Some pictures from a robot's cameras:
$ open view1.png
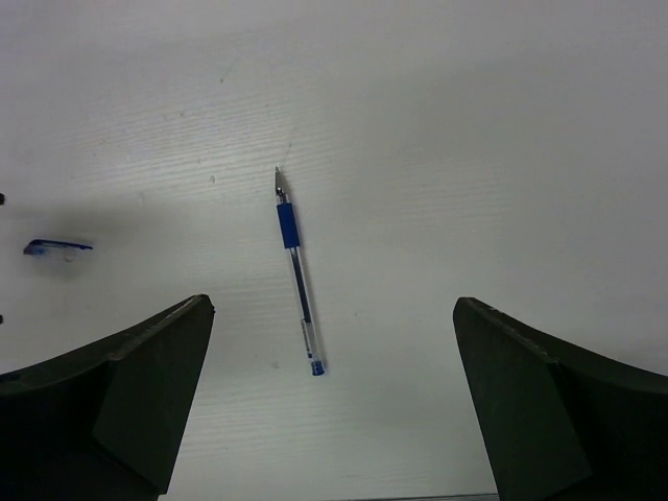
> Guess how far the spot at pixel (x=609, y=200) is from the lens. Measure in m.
0.249 m
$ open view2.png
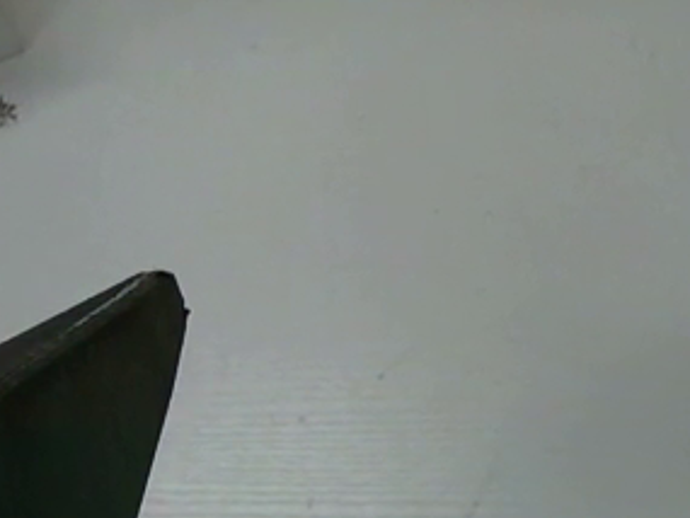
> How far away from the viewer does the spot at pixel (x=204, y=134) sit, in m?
0.495 m
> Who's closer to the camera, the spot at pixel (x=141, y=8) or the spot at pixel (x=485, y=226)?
the spot at pixel (x=485, y=226)
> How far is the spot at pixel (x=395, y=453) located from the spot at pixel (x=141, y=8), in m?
0.310 m
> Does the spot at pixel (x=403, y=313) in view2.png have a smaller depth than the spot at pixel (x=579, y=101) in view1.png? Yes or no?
no
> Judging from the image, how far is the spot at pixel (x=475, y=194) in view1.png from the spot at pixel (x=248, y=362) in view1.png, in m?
0.182 m
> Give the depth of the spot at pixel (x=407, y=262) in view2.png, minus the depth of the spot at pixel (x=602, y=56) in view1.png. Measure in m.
0.180 m
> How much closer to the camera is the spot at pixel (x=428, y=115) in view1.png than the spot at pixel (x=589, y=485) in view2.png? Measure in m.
0.101 m
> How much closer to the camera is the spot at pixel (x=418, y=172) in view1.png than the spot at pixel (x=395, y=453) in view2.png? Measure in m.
0.125 m
